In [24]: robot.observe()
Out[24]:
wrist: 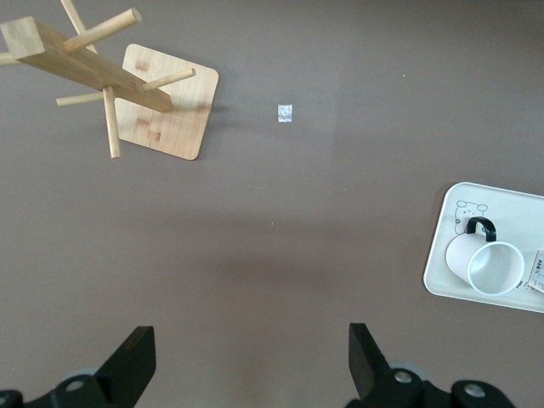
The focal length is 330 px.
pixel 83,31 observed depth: 33 cm
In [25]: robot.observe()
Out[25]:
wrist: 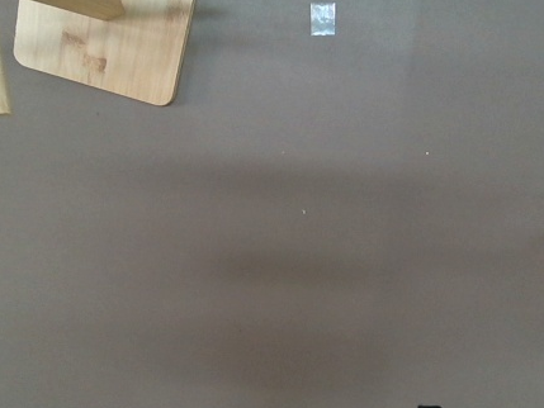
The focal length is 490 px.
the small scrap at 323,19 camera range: 49 cm
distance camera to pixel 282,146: 53 cm
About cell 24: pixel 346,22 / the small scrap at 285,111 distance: 18 cm
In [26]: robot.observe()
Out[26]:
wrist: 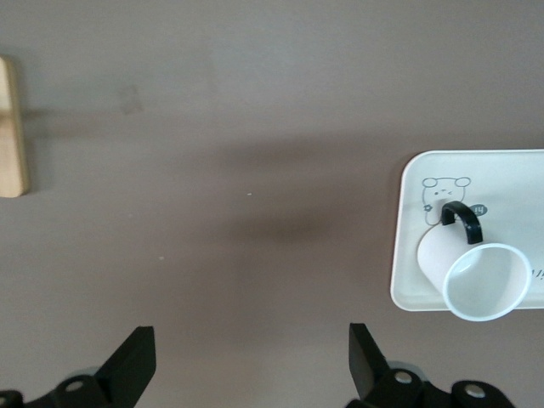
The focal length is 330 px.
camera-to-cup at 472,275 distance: 43 cm
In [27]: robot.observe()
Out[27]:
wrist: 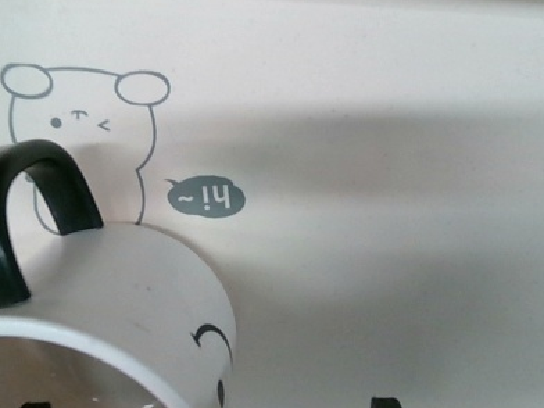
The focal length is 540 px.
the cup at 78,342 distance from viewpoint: 12 cm
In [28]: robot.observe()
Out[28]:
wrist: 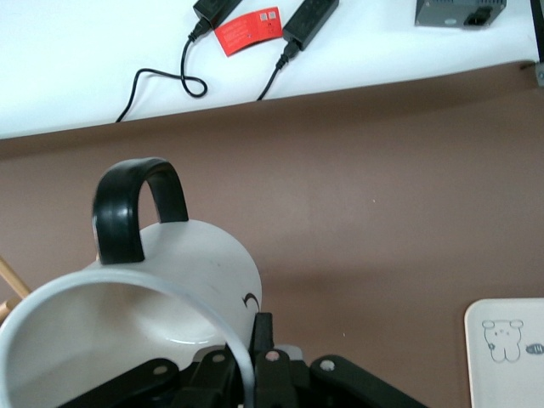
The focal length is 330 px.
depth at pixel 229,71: 59 cm
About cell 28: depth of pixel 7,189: 61 cm
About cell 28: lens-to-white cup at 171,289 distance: 11 cm
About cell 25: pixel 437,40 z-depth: 49 cm
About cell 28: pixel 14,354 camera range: 12 cm
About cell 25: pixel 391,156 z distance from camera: 52 cm
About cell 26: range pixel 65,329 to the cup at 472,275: 57 cm
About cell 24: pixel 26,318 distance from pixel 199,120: 51 cm
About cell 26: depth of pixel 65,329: 46 cm
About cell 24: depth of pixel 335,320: 64 cm
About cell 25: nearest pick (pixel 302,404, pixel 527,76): pixel 527,76
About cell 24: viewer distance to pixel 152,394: 66 cm
